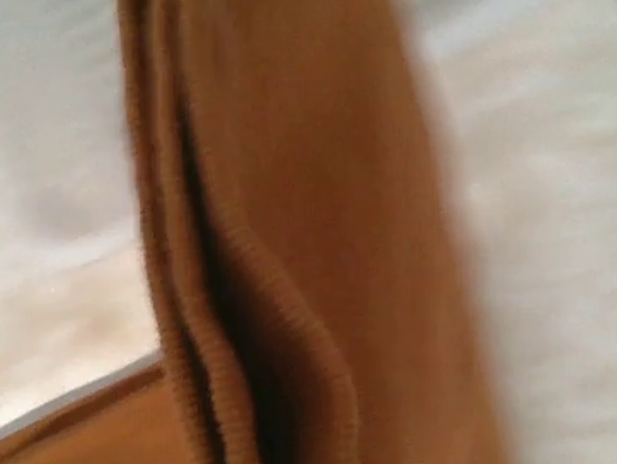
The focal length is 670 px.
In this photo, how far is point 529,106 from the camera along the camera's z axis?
35.7 centimetres

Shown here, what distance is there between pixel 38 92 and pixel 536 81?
28.9 centimetres

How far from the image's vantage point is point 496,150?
35.6 cm

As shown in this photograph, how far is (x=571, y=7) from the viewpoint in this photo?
36.3 centimetres

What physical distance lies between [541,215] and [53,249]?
0.273 m

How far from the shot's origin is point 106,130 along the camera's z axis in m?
0.400

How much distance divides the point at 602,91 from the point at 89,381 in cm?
31.6

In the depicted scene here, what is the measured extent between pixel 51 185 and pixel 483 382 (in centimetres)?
27.1

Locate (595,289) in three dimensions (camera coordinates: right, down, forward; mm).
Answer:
(141, 29, 333)

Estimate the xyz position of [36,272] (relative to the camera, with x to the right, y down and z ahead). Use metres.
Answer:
(-0.162, 0.024, 0.392)

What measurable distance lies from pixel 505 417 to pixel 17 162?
317 millimetres

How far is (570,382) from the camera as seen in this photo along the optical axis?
1.071 feet

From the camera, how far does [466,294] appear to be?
337 millimetres

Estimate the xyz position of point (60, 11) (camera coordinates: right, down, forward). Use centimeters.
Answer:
(-15.4, -13.6, 42.3)

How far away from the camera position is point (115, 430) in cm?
35.7

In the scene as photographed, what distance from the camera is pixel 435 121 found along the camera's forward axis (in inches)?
14.19

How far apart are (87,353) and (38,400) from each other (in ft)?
0.135

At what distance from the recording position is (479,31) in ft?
1.211
